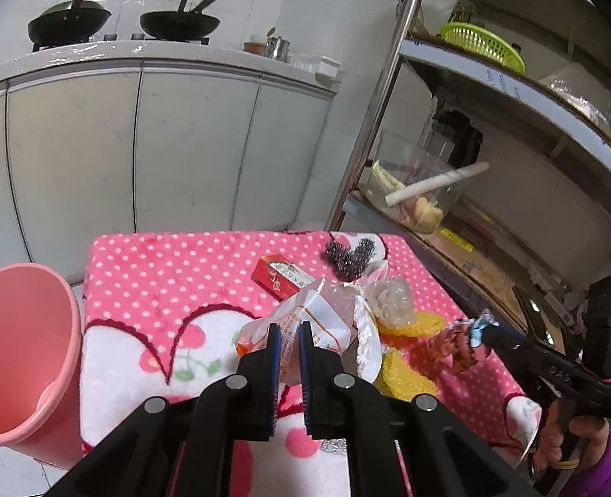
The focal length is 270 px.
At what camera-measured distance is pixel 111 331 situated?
0.600 feet

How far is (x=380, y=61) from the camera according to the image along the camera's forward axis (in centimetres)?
80.5

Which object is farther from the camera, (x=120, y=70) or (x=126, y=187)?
(x=126, y=187)

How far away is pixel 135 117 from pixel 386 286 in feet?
2.402

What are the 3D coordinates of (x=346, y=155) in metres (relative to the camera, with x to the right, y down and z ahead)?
(0.173, -0.387, 1.045)

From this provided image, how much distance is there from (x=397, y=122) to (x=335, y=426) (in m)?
0.989

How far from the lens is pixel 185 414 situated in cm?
6.5

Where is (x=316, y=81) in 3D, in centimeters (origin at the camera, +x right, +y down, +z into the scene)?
(5.3, -64.8, 88.2)

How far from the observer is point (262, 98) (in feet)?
2.616

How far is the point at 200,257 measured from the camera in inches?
11.96

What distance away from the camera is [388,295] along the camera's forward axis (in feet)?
0.836

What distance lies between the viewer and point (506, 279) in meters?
0.472

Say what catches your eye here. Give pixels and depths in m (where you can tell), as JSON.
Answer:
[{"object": "pink dotted cloth", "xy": [172, 274], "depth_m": 0.269}, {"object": "red box", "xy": [278, 276], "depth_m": 0.285}, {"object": "metal shelf rack", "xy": [522, 95]}, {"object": "metal scourer", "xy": [349, 257], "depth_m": 0.351}, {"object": "clear crumpled bag", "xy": [392, 302]}, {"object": "pink bin", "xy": [13, 351]}]

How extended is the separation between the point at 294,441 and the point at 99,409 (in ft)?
0.512

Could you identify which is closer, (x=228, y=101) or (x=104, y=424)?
(x=104, y=424)

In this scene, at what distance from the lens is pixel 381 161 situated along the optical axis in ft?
1.815

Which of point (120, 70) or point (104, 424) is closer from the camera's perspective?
point (104, 424)

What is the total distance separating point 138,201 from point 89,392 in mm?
720
